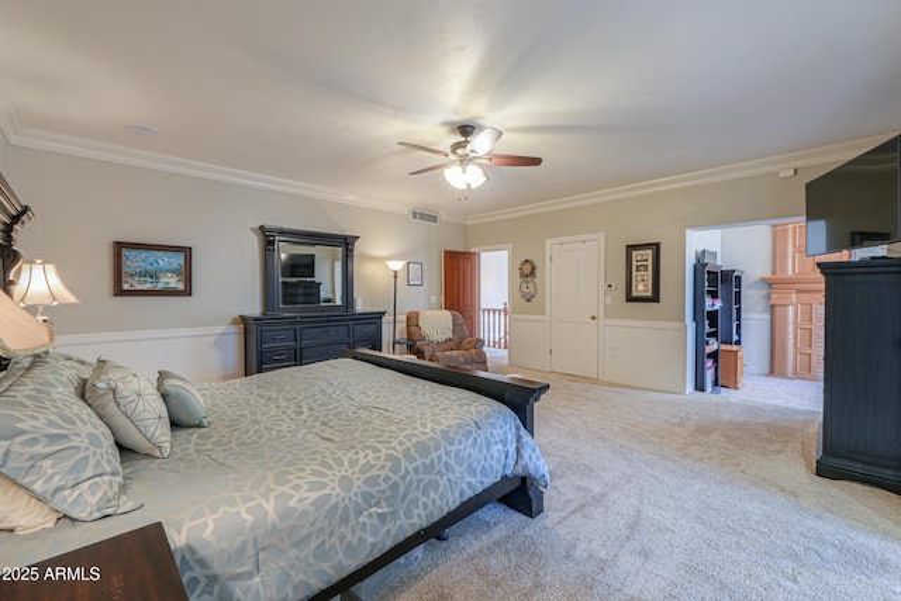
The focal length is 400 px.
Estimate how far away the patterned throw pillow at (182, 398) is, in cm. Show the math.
Edges: (167, 370), (191, 427)
Physical size ≈ 28.9 cm
Apparent size = √((191 − 167)² + (427 − 370)²) = 62 px
Distance from the camera = focal length × physical size ÷ apparent size = 400 × 28.9 ÷ 62 = 186.5 cm
